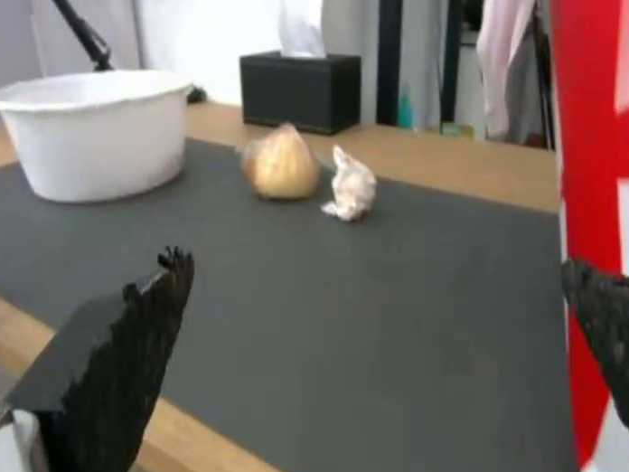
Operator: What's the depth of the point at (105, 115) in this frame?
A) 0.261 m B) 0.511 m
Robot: B) 0.511 m
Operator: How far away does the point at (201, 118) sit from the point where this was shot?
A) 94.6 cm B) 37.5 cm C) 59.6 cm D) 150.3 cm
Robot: A) 94.6 cm
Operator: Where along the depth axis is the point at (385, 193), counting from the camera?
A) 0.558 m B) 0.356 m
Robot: A) 0.558 m
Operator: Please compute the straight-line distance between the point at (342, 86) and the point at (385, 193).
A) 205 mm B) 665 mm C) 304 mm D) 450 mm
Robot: C) 304 mm
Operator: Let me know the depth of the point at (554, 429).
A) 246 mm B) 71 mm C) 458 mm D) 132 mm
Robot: A) 246 mm
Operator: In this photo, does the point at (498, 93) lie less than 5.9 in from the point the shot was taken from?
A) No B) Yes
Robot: A) No
